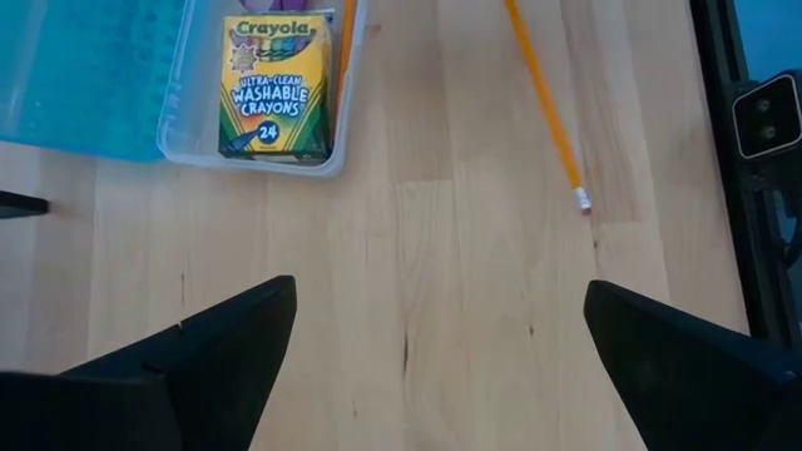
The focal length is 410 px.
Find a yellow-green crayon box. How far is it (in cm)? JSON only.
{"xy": [277, 45], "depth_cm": 27.6}
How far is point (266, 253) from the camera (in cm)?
29.8
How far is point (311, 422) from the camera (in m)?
0.277
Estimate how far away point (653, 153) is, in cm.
28.8
